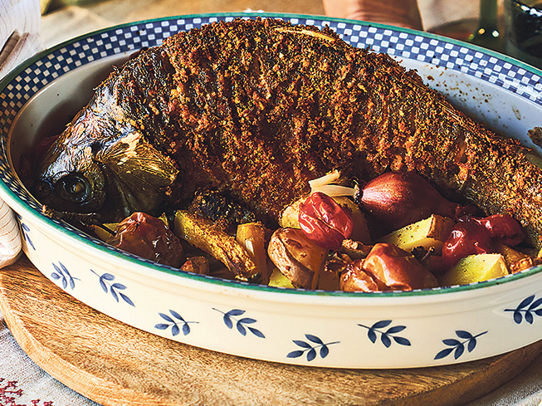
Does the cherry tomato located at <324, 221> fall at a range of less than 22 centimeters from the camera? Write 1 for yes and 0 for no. 0
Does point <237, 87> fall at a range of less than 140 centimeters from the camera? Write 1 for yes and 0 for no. 1
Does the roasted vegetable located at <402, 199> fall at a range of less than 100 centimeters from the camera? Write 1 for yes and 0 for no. 1
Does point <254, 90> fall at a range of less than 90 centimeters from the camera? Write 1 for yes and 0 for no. 1
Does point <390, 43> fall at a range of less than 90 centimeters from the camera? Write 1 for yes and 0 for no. 1
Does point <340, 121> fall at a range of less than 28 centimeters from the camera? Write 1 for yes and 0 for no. 0
